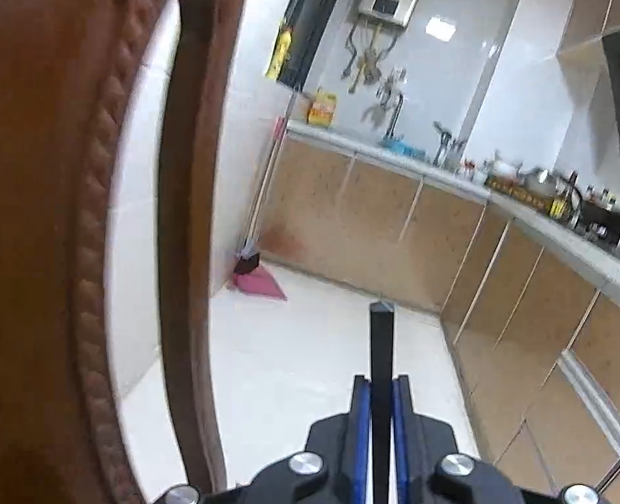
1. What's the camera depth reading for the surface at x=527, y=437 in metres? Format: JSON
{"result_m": 0.92}
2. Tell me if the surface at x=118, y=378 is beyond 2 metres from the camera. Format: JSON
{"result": false}
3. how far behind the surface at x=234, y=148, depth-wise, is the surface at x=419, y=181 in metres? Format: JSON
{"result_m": 0.60}
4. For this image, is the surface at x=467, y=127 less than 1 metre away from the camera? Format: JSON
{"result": false}
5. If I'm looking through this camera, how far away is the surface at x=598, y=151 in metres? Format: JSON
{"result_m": 1.75}
